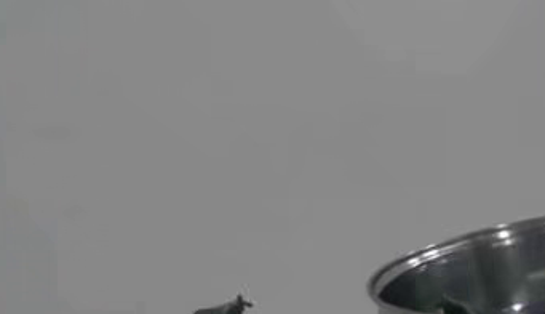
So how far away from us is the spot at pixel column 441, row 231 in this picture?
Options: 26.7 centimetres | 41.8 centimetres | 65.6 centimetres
65.6 centimetres
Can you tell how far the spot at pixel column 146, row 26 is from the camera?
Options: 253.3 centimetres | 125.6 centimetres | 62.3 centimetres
62.3 centimetres
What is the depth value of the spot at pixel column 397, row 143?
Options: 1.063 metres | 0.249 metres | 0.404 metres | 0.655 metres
0.655 metres
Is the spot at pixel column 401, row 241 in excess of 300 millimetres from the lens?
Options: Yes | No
Yes
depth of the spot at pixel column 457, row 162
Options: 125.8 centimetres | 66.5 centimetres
66.5 centimetres
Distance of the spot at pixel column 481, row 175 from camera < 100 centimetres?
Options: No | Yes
Yes
